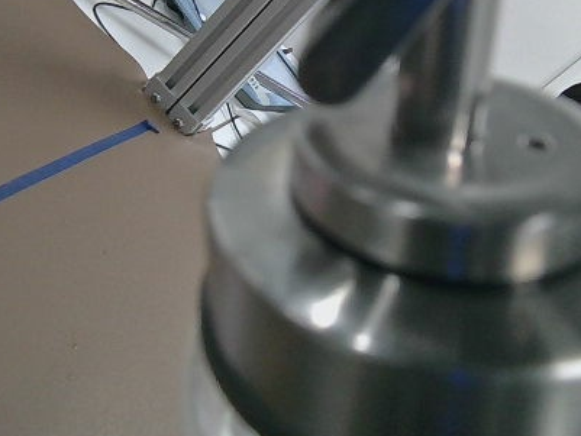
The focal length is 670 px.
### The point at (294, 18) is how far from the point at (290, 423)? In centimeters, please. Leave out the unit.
49.9

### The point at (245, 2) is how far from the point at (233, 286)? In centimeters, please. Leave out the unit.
50.2

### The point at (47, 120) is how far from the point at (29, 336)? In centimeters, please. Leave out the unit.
19.5

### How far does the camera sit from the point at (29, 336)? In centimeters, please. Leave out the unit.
41.0

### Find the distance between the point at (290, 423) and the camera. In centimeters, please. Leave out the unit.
11.9

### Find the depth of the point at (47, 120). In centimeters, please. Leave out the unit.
53.2

